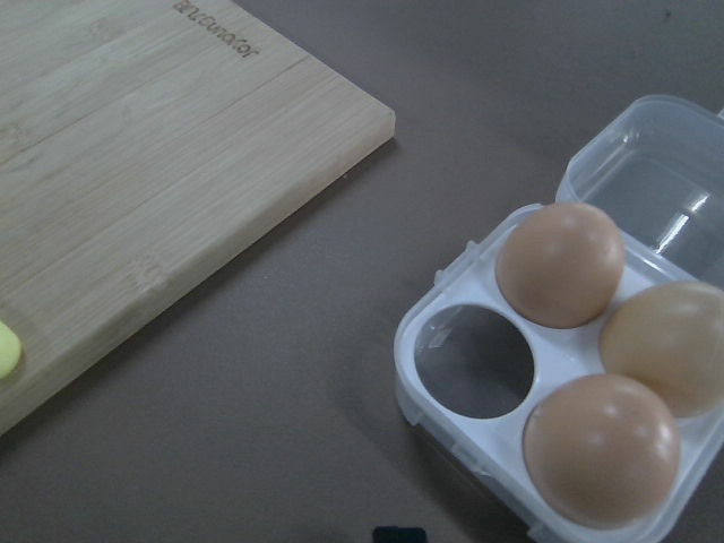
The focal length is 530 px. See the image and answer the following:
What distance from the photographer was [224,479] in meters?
0.19

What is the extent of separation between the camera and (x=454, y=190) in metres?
0.26

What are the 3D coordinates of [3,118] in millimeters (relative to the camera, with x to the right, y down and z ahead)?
(-180, -78, 262)

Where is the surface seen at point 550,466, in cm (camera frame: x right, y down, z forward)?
(5.5, 5.6, 15.3)

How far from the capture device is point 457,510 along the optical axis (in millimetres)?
186

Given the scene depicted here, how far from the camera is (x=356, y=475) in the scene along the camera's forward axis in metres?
0.19

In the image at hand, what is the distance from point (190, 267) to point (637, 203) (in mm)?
214

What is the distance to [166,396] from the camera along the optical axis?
0.21 metres

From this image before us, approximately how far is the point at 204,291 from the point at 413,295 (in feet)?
0.30

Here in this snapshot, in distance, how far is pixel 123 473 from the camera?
0.19 meters

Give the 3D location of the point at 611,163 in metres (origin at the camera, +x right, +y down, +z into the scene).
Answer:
(0.129, -0.057, 0.272)

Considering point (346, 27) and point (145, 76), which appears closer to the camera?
point (145, 76)

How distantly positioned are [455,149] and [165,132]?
0.483ft

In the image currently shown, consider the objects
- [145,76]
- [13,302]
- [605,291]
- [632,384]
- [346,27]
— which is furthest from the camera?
[346,27]

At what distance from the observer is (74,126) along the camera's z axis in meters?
0.26

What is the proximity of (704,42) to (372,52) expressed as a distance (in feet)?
0.69

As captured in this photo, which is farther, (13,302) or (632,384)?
(13,302)

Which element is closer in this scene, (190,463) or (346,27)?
(190,463)

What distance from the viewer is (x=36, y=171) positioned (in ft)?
0.80

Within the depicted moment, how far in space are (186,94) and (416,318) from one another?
17.6cm

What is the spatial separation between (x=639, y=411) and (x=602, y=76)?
0.769 ft

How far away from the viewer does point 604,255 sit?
0.586 ft

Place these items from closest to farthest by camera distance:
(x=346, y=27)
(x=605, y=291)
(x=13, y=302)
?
1. (x=605, y=291)
2. (x=13, y=302)
3. (x=346, y=27)
